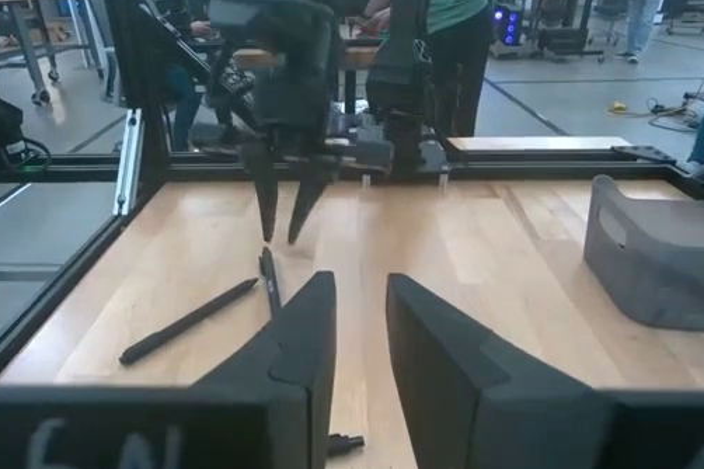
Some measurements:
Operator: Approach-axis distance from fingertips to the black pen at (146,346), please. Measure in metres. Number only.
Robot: 0.21
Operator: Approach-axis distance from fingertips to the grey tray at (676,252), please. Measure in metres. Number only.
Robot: 0.21
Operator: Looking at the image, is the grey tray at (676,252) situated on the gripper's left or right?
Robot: right
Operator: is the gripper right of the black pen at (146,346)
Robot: yes
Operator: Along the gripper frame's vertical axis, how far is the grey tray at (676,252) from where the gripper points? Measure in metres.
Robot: down by 0.08
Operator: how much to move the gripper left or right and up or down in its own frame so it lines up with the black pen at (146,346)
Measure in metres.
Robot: left by 0.15; down by 0.16
